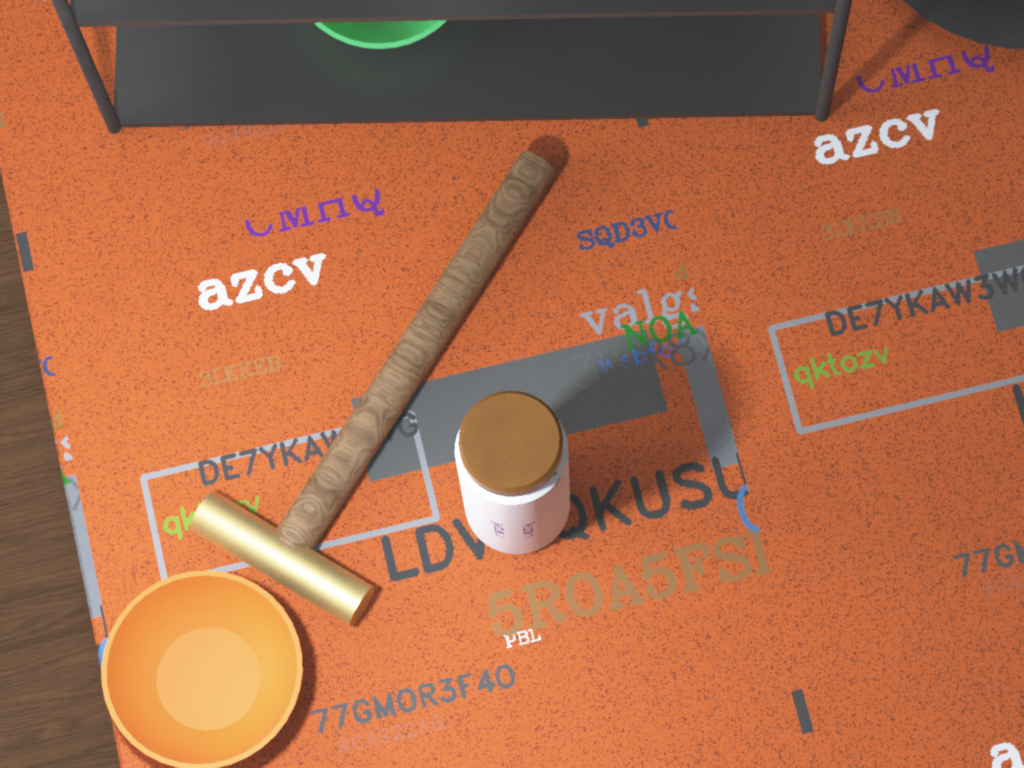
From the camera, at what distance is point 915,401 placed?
1716 millimetres

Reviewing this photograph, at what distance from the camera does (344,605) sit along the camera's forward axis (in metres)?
1.666

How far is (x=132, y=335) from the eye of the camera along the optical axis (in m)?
1.742

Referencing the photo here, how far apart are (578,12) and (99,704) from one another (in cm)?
90.8

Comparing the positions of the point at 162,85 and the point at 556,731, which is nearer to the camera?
the point at 556,731

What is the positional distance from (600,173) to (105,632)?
1.324 ft

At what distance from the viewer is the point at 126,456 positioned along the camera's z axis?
172.0cm

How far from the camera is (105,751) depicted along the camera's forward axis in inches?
90.63

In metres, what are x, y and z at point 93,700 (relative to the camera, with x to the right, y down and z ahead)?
(-0.333, 0.252, 2.314)

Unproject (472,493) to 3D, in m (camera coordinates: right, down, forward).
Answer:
(-0.022, 0.060, 1.590)

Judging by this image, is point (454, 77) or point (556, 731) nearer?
point (556, 731)

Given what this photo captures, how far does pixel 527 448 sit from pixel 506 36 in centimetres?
33.0

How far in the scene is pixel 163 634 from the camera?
168.1 centimetres

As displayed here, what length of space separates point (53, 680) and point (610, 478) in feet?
2.510

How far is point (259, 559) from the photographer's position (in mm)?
1676

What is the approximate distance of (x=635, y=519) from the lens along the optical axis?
5.580 feet
